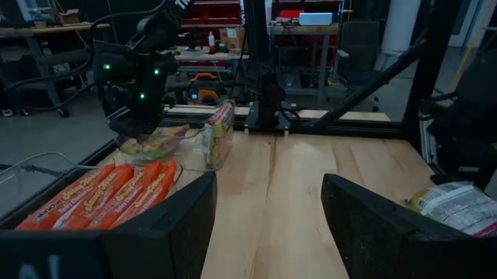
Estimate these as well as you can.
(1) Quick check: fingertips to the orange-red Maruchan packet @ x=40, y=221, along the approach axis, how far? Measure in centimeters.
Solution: 12.2 cm or so.
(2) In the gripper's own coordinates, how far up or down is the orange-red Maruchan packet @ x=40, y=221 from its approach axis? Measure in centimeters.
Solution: For the arm to point straight at the orange-red Maruchan packet @ x=40, y=221, its up/down shift in the gripper's own frame is 11.4 cm down.
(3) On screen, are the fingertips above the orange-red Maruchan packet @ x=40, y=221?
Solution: Yes.
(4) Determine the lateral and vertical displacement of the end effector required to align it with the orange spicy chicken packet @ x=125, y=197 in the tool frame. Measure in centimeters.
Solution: To line the gripper up with the orange spicy chicken packet @ x=125, y=197 in its own frame, it should move 15.7 cm left and 10.6 cm down.
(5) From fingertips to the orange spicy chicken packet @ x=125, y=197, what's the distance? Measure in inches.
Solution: About 9.7 in from the orange spicy chicken packet @ x=125, y=197.
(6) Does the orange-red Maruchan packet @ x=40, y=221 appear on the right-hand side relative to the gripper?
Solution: No.
